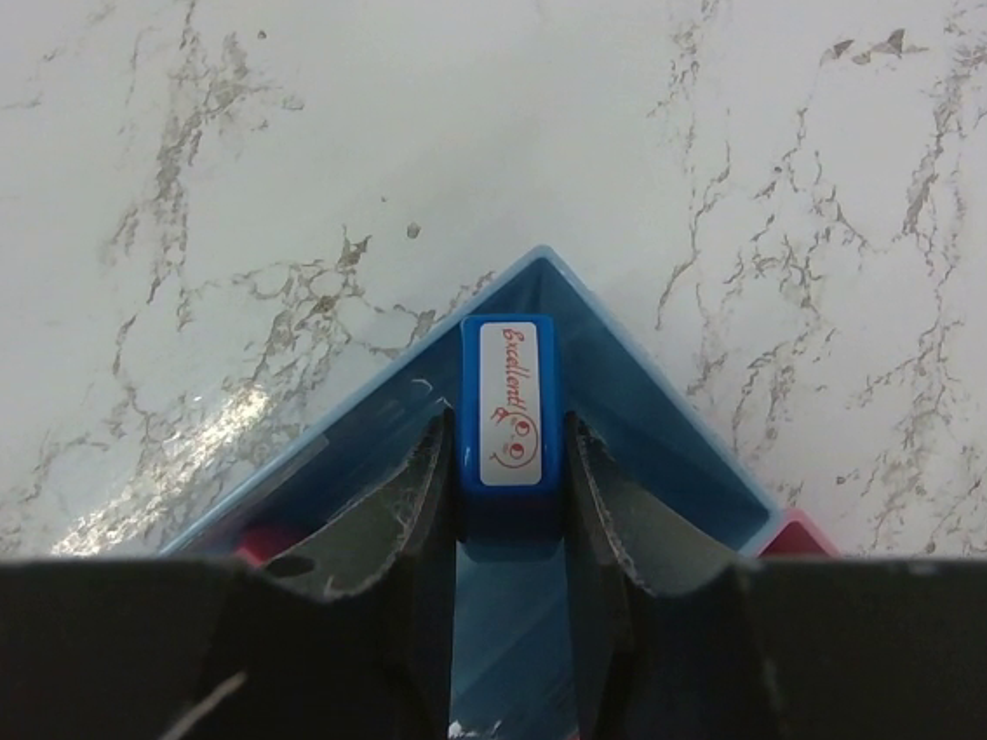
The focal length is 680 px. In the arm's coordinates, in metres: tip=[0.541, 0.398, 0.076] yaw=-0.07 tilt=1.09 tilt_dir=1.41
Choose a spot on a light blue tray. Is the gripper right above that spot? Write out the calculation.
Light blue tray: pixel (512, 659)
Going straight down, the gripper lands at: (513, 437)
Offset right in the picture ~ 0.007 m
Offset up in the picture ~ -0.058 m
Picture right, in the arm's axes = (cos(yaw), sin(yaw)) = (cos(-0.07), sin(-0.07)) = (0.998, -0.070)
Picture up, in the arm's axes = (-sin(yaw), cos(yaw)) = (0.070, 0.998)
Move = offset right * picture right + offset up * picture up = 0.007 * (0.998, -0.070) + (-0.058) * (0.070, 0.998) = (0.003, -0.058) m
Target = tip + move = (0.541, 0.398) + (0.003, -0.058) = (0.544, 0.340) m
Length of the move = sqrt(0.003**2 + (-0.058)**2) = 0.058 m
Lined up (within 0.02 m)? 0.058 >= 0.02, so no
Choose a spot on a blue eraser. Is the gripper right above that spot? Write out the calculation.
Blue eraser: pixel (509, 410)
Going straight down, the gripper lands at: (513, 437)
Offset right in the picture ~ -0.005 m
Offset up in the picture ~ 0.003 m
Picture right, in the arm's axes = (cos(yaw), sin(yaw)) = (cos(-0.07), sin(-0.07)) = (0.998, -0.070)
Picture up, in the arm's axes = (-sin(yaw), cos(yaw)) = (0.070, 0.998)
Move = offset right * picture right + offset up * picture up = -0.005 * (0.998, -0.070) + 0.003 * (0.070, 0.998) = (-0.005, 0.003) m
Target = tip + move = (0.541, 0.398) + (-0.005, 0.003) = (0.536, 0.401) m
Length of the move = sqrt((-0.005)**2 + 0.003**2) = 0.006 m
Lined up (within 0.02 m)? 0.006 < 0.02, so yes
